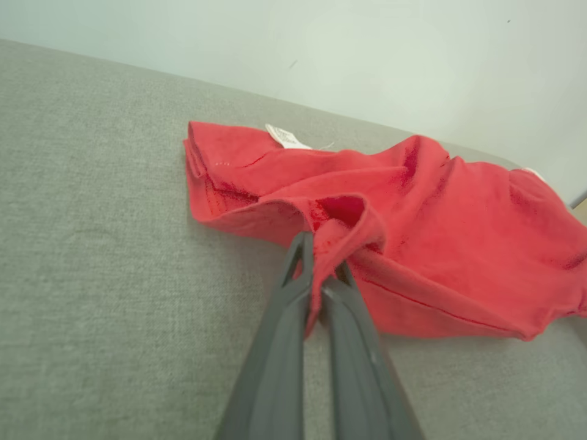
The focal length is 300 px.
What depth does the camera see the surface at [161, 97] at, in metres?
~0.258 m
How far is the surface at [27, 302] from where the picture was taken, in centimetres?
~11.5 cm
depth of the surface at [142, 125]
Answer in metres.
~0.216 m
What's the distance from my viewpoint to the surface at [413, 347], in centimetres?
~16.7 cm
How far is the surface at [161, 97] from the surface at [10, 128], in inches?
~4.4 in
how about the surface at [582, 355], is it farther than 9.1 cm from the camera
yes
